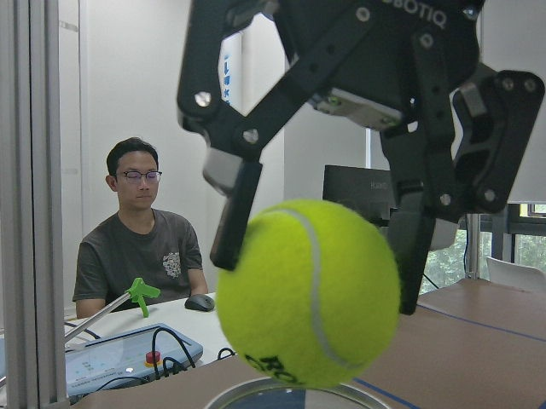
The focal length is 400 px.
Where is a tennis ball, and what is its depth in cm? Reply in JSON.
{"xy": [308, 304], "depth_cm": 12.5}
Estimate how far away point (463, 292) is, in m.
1.093
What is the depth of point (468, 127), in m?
0.166
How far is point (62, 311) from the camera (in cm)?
48.9
